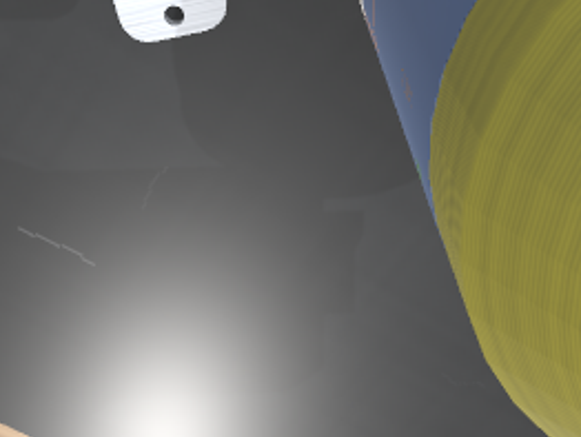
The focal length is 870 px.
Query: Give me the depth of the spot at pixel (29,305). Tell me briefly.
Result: Around 20.4 centimeters.
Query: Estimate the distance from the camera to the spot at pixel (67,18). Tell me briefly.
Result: That's 17.0 centimeters.
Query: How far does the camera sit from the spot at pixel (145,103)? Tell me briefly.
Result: About 18.0 centimeters.
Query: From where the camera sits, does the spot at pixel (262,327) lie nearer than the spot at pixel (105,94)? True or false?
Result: False.
